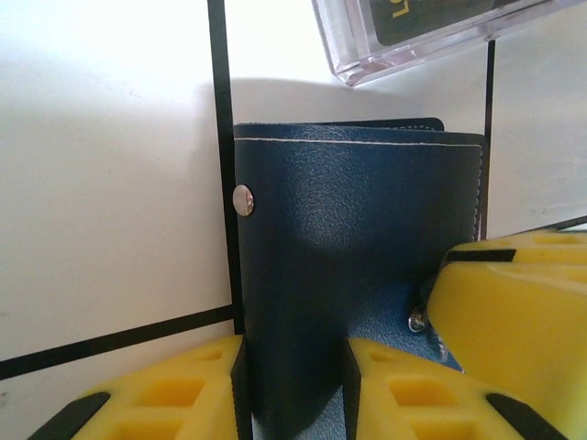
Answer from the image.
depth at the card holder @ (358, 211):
8.2cm
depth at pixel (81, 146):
7.2cm
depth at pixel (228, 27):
8.2cm
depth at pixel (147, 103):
7.6cm
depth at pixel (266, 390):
8.4cm
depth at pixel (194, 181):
8.3cm
